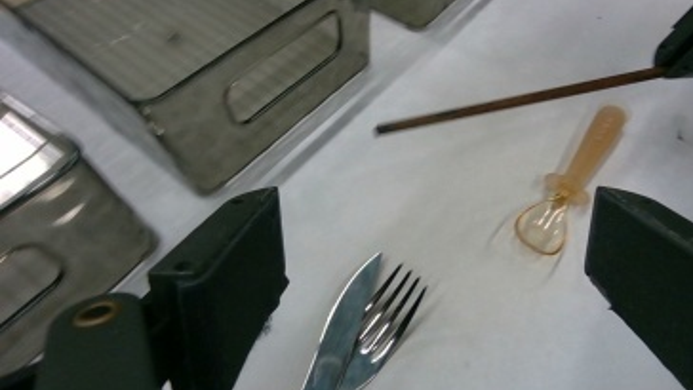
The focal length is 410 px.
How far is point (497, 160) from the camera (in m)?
0.26
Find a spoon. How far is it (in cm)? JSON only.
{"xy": [541, 219], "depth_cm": 23.3}
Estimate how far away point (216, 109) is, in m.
0.20
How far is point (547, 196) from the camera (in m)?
0.24
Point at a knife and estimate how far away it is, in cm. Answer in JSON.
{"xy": [343, 324], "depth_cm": 19.3}
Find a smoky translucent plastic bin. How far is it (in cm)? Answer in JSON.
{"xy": [219, 37], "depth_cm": 30.3}
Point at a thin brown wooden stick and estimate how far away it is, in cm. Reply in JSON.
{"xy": [652, 73], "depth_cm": 23.3}
